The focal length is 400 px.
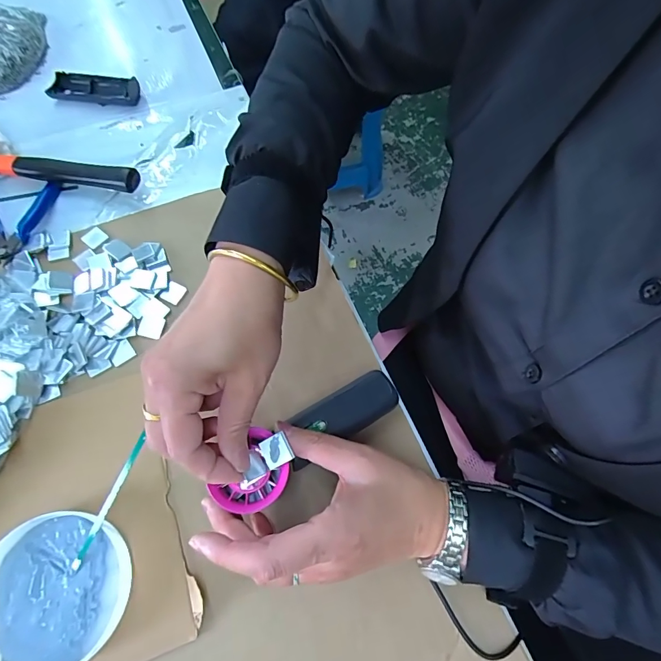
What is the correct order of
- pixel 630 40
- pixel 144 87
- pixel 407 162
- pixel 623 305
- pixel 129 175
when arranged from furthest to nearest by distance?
1. pixel 407 162
2. pixel 144 87
3. pixel 129 175
4. pixel 623 305
5. pixel 630 40

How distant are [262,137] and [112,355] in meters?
0.232

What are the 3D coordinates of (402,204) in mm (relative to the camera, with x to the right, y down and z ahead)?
(246, -430, 1363)

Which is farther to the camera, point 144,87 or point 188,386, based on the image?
point 144,87

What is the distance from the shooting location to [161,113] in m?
0.486

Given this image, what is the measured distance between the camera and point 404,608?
0.981ft

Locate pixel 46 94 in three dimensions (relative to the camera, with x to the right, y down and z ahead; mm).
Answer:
(-341, -284, 479)

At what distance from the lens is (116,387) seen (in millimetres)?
350

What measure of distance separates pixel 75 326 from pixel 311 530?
0.279 meters

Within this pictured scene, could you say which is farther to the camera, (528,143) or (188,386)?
(188,386)

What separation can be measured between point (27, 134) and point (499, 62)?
0.519 meters

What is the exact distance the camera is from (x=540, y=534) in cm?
26.1

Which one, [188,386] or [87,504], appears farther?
[87,504]

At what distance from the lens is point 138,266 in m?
0.387

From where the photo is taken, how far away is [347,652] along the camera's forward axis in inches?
11.31

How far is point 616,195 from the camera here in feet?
0.558

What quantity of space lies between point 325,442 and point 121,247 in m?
0.287

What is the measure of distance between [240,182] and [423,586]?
0.322 metres

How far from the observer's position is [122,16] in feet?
1.881

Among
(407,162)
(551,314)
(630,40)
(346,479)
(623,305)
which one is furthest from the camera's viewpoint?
(407,162)

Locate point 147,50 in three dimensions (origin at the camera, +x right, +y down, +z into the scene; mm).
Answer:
(-243, -371, 529)

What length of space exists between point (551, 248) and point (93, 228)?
1.365 feet

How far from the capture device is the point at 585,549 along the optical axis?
0.259 m
